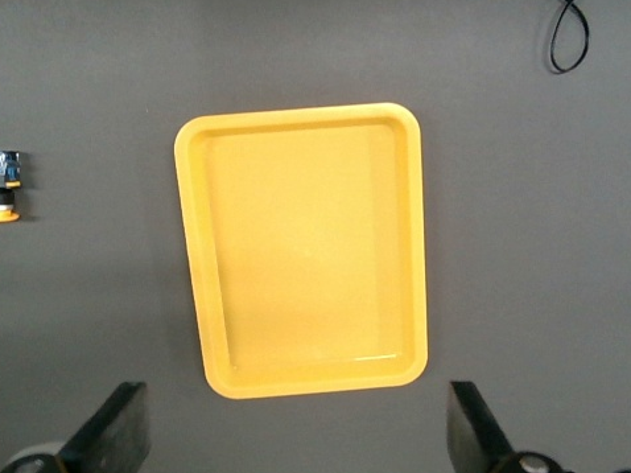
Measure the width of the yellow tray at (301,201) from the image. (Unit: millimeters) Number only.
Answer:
267
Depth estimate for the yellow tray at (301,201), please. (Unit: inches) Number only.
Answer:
23.4
